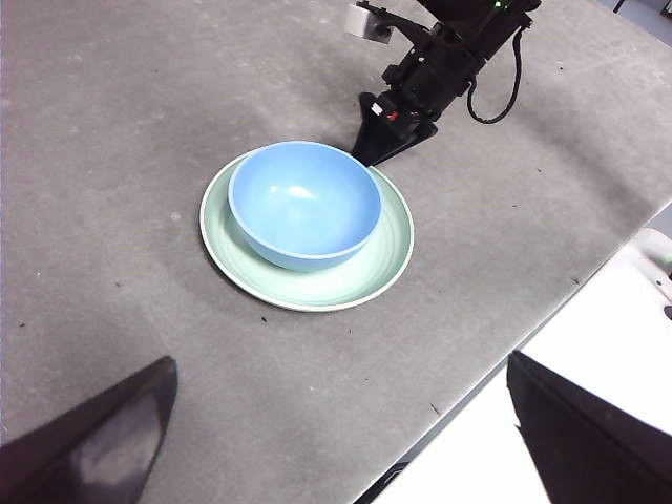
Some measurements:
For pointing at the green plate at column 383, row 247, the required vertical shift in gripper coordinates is down.
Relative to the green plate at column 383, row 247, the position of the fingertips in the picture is lower.
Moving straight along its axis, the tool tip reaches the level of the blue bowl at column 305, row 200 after 0.360 metres.
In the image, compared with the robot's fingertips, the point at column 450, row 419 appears lower.
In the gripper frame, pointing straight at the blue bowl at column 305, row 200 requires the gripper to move down.
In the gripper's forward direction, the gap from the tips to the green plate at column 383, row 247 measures 0.329 metres.
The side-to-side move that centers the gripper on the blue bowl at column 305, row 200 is 0.040 metres to the left.
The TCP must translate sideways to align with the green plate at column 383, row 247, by 0.038 metres to the right.
